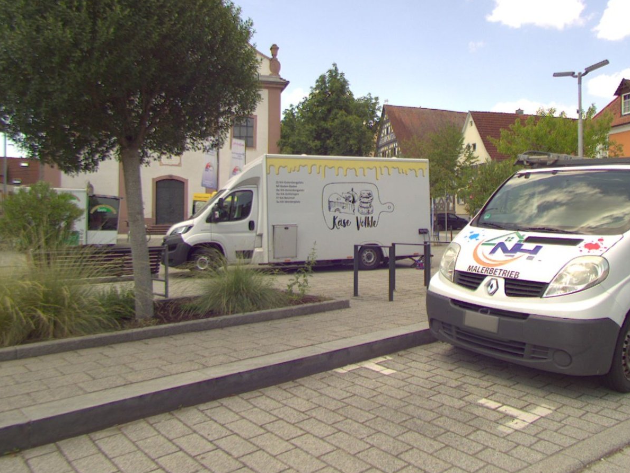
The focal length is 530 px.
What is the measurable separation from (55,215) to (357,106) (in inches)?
1120

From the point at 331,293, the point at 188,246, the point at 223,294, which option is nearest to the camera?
the point at 223,294

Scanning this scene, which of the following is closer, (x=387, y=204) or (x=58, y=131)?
(x=58, y=131)

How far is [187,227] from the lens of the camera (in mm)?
12191

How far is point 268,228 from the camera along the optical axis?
1239 centimetres

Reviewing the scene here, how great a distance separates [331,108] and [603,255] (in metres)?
36.6

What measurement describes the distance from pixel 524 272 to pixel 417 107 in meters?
65.4

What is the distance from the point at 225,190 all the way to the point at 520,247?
880cm

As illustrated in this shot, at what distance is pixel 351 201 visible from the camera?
13.0m

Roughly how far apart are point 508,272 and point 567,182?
243 cm

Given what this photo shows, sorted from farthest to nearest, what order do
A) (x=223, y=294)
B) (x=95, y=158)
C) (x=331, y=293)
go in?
(x=331, y=293), (x=223, y=294), (x=95, y=158)

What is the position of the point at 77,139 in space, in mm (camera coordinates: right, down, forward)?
(-2764, -1101, 6368)

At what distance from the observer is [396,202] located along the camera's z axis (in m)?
13.5

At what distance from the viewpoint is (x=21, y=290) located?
17.8 feet

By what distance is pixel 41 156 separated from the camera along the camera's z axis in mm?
6376

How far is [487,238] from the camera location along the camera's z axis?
4974 mm

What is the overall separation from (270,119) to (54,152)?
3537 cm

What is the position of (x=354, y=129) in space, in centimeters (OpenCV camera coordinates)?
(286, -724, 3658)

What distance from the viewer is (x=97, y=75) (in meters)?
5.56

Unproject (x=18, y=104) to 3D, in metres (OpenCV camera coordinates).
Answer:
(-2.88, -1.25, 5.34)

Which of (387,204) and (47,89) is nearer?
(47,89)

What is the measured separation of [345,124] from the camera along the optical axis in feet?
121

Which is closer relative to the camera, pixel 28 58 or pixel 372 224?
pixel 28 58
